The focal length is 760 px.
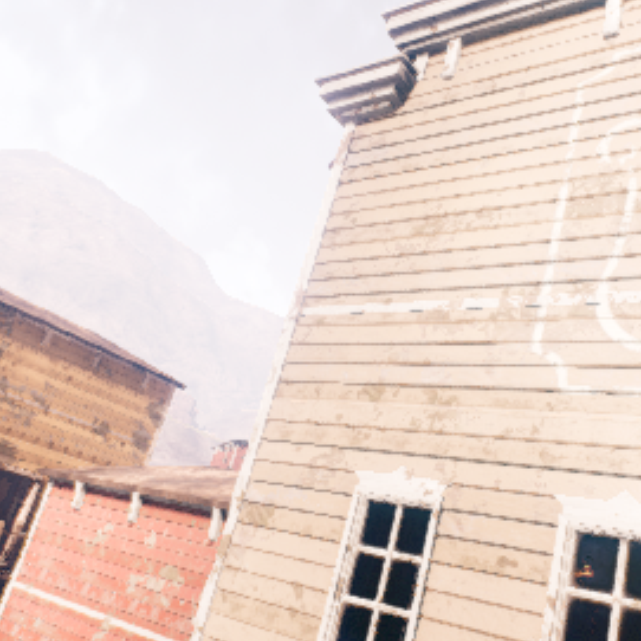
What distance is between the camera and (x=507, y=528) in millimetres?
5830

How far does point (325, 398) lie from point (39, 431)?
15963 mm

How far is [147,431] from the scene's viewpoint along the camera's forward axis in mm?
24024

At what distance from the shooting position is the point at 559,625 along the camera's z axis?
5304 mm

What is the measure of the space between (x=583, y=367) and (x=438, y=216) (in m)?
2.46

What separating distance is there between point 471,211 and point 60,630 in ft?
34.8

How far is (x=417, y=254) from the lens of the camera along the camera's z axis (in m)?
7.70

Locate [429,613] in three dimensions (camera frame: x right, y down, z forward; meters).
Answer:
(0.89, 2.31, 5.96)

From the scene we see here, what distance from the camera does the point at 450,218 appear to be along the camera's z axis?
761 centimetres

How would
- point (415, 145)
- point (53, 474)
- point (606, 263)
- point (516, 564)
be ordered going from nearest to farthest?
point (516, 564), point (606, 263), point (415, 145), point (53, 474)

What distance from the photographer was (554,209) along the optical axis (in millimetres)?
6810

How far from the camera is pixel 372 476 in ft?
22.5

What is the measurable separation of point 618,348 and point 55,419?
1889 centimetres

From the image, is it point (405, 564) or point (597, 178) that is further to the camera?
point (405, 564)

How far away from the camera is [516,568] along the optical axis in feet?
18.5

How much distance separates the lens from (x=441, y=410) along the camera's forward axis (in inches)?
263

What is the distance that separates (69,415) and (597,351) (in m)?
18.8

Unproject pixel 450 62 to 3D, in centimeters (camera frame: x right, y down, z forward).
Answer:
(152, -295, 851)

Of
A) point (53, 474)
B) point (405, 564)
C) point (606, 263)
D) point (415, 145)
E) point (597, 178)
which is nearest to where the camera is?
point (606, 263)

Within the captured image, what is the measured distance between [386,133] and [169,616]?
8.05m

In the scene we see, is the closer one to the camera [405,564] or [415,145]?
[415,145]

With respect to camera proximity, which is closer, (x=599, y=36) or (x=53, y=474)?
(x=599, y=36)

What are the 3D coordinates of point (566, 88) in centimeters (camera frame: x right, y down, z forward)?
(248, -231, 731)
